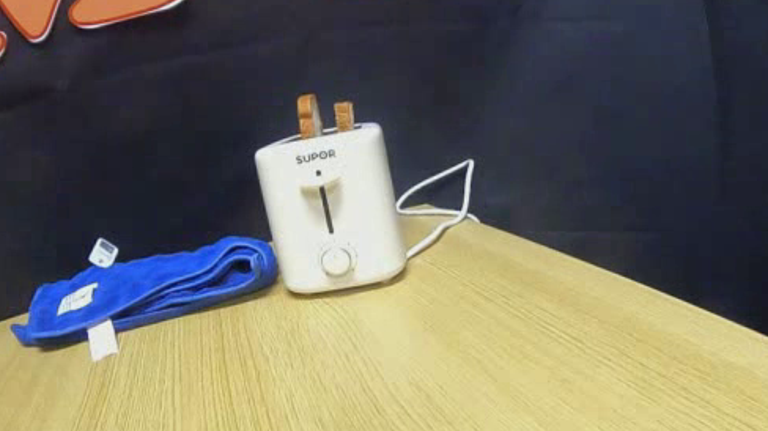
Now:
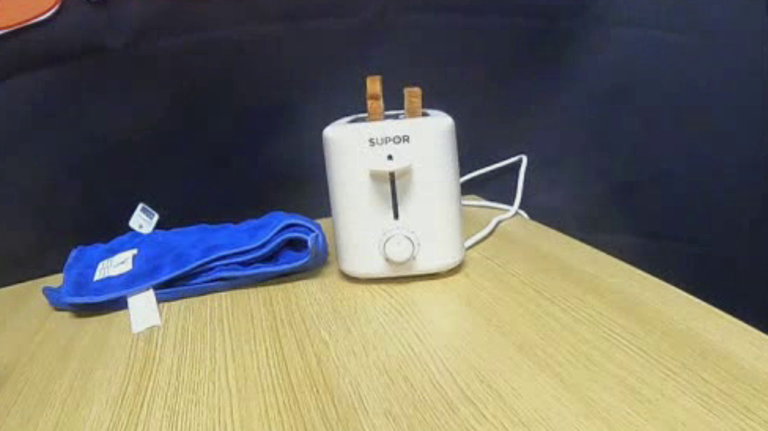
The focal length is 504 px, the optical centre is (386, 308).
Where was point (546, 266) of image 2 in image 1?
[491, 267]
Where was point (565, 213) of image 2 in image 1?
[514, 213]
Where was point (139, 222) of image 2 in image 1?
[99, 257]
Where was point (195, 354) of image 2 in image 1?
[147, 378]
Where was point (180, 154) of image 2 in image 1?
[131, 188]
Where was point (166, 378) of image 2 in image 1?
[118, 401]
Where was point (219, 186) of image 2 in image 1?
[171, 216]
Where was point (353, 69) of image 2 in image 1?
[289, 90]
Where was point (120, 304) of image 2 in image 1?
[81, 336]
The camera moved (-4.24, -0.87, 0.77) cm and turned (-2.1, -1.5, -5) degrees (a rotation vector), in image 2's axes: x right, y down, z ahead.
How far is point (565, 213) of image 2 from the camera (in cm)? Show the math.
Same point in image 1: (514, 213)
Lens distortion: too large to triangulate
Depth ≈ 82.8 cm
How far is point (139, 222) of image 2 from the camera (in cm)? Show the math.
Same point in image 1: (99, 257)
Lens distortion: too large to triangulate
Depth ≈ 69.1 cm
